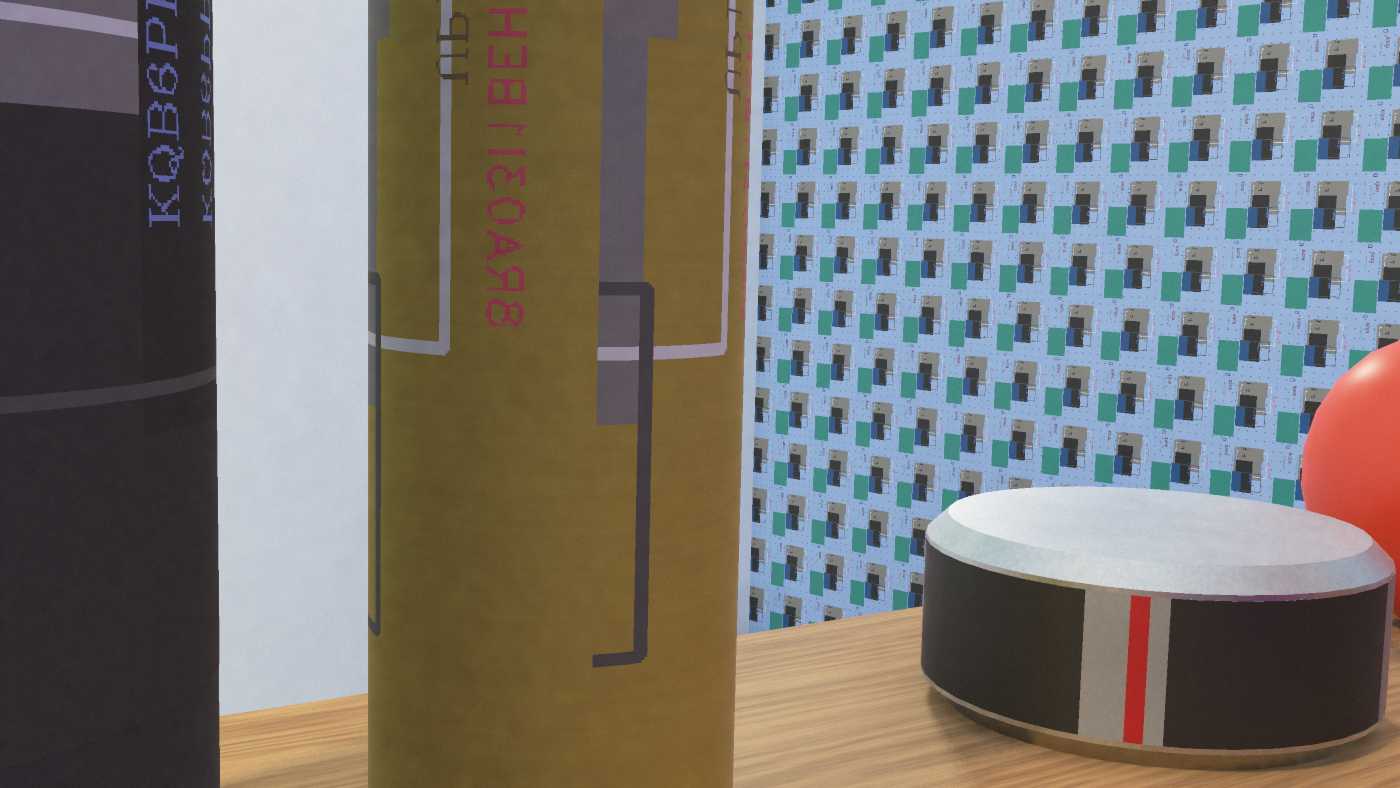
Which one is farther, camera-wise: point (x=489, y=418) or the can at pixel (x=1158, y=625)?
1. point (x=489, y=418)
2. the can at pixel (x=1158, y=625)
2. the can at pixel (x=1158, y=625)
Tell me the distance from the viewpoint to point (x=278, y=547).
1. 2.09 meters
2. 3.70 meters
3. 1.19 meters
2. 3.70 meters
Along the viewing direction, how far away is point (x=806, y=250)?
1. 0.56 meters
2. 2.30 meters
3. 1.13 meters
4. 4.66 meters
4. 4.66 meters
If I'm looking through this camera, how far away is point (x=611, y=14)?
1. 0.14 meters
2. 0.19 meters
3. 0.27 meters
2. 0.19 meters
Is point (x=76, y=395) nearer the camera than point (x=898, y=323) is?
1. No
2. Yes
2. Yes
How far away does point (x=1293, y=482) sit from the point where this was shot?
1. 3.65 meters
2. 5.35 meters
1. 3.65 meters
